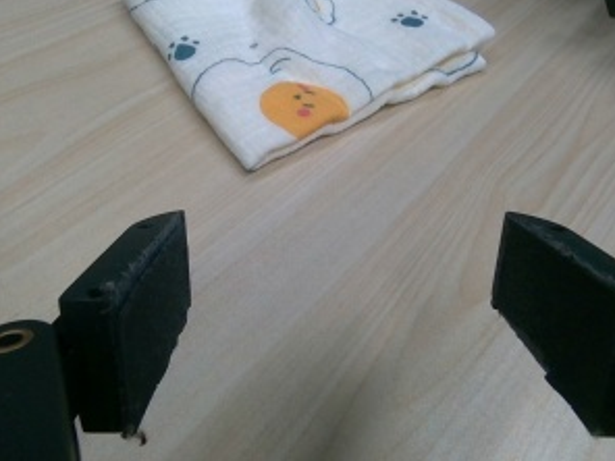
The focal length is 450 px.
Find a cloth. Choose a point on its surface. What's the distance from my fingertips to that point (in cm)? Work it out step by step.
Where the fingertips would meet: pixel (342, 241), depth: about 11.4 cm
Cloth: pixel (298, 42), depth: about 20.8 cm
Forward = object depth - fingertip depth = 20.8 - 11.4 = 9.4 cm
Right of the fingertips: about -1.2 cm
Down from the fingertips: about -8.6 cm
Total distance = sqrt(forward^2 + right^2 + down^2) = sqrt(9.4^2 + (-1.2)^2 + (-8.6)^2) = 12.8 cm
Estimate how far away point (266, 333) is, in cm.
14.3
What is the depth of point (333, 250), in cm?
16.2
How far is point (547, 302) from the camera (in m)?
0.08
